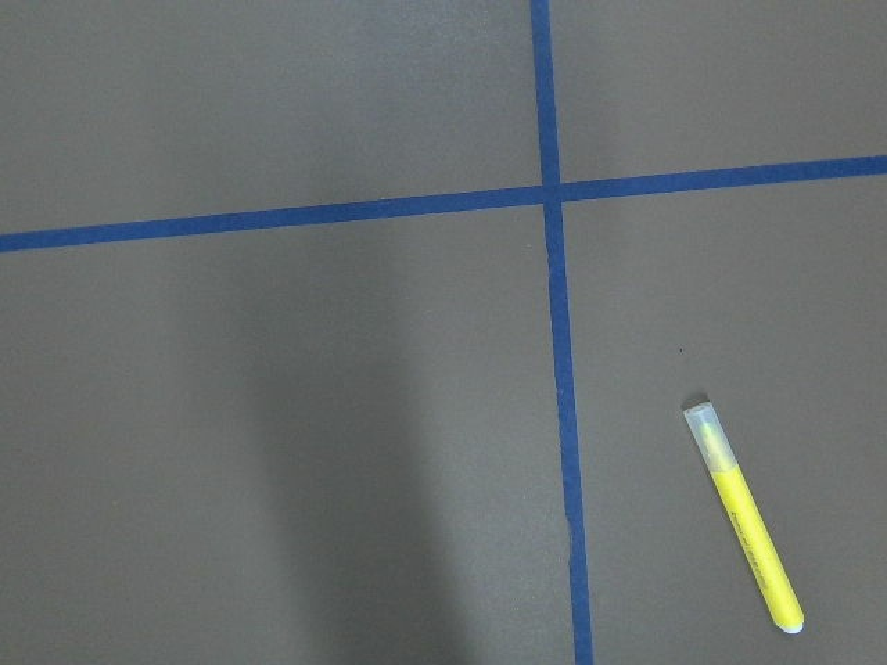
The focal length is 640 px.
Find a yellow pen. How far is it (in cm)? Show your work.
Location: (778, 592)
Edges: (697, 406), (795, 632)
Span in pixels = √((795 - 697)² + (632 - 406)²) = 246 px
True span ≈ 13.5 cm
Distance from the camera = focal length × true span / span in pixels = 640 × 13.5 / 246 = 35.1 cm
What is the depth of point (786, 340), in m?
0.35
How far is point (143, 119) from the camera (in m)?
0.36
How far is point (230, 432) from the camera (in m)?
0.37
